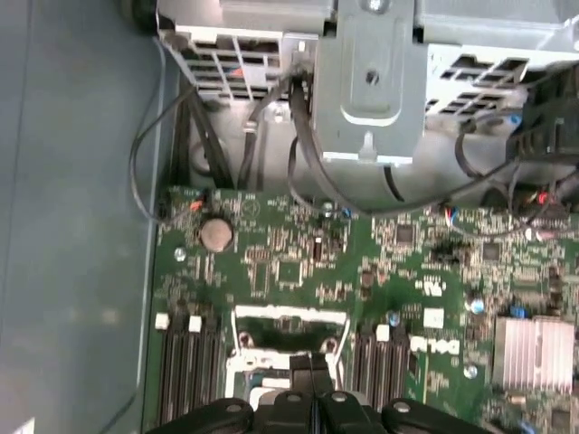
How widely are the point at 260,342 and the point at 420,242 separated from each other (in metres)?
0.123

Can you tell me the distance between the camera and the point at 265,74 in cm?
20.2

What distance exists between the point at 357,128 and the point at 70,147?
0.119 meters

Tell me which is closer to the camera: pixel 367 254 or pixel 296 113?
pixel 296 113

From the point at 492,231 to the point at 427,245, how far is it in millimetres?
45

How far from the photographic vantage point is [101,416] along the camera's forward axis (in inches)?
7.17

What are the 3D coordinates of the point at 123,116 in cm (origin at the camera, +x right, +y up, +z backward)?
(-8.5, 5.4, -18.5)

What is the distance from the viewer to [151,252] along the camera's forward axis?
0.759 ft

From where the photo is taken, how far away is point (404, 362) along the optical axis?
22.6 cm

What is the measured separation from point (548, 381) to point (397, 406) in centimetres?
19.2

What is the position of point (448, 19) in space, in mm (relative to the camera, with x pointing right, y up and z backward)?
(71, 89, -158)

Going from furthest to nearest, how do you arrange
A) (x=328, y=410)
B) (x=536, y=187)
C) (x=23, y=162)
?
(x=536, y=187) → (x=23, y=162) → (x=328, y=410)

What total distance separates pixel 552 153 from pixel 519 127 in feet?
0.094

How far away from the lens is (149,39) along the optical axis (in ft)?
0.680

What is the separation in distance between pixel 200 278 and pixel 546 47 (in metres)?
0.222

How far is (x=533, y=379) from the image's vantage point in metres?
0.225

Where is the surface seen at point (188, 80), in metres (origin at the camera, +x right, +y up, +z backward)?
(-0.062, 0.088, -0.224)

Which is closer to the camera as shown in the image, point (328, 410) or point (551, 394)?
point (328, 410)

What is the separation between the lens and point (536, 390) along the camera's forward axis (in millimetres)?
233

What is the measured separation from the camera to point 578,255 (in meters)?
0.235

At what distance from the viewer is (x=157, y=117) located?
212 millimetres

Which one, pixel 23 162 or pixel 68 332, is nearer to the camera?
pixel 23 162

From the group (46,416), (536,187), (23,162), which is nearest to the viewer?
(23,162)
